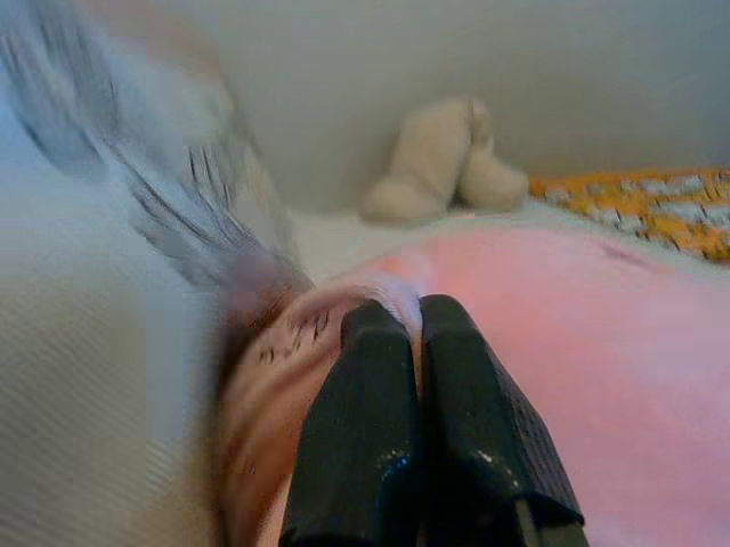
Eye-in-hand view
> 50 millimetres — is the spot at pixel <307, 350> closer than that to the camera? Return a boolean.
False
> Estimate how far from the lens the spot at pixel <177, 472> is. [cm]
10.9 centimetres.
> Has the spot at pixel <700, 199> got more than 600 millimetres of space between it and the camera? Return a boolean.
True
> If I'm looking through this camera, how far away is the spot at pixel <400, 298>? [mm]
92 millimetres.
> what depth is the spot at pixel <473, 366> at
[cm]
6.9 centimetres.
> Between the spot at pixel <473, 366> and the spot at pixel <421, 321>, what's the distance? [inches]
0.7 inches.
